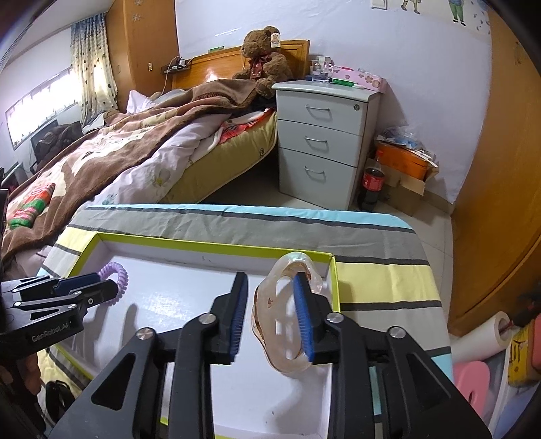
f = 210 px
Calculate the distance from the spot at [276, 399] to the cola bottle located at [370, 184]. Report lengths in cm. 94.1 cm
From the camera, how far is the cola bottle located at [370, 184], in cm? 86.6 cm
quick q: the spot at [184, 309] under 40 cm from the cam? yes
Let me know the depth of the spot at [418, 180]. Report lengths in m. 0.804 m
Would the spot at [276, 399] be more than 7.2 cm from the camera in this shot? yes
